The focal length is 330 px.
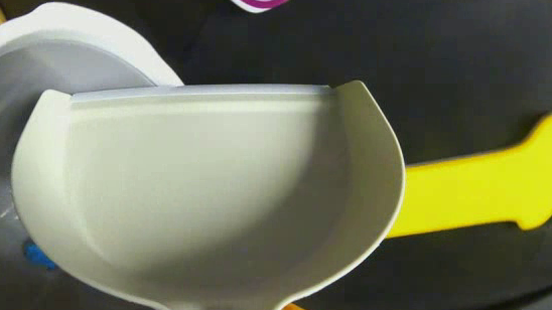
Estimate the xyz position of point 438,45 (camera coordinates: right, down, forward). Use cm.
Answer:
(13.7, -10.2, 22.8)

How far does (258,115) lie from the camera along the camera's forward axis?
0.190 m

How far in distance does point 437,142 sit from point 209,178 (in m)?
0.226

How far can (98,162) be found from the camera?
161 mm

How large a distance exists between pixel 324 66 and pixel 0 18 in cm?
44.6

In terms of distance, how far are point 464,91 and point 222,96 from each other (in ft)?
0.698

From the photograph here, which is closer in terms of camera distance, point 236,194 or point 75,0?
point 236,194

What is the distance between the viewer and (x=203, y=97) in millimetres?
188

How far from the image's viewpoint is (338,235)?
0.534 ft

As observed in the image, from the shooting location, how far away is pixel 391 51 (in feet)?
0.779

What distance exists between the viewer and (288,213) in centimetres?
16.8

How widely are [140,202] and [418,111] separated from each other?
23.9 cm

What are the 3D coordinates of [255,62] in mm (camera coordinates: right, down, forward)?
(-16, -88, 260)

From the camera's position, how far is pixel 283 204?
17.0 cm

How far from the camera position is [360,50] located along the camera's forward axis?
241mm

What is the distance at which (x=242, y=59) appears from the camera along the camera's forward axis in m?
0.260

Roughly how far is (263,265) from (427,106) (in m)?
0.212

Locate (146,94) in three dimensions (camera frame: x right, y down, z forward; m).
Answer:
(-0.076, -0.042, 0.178)

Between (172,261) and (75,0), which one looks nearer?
(172,261)

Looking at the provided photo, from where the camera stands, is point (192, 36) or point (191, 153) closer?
point (191, 153)

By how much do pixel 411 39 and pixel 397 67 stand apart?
30 millimetres
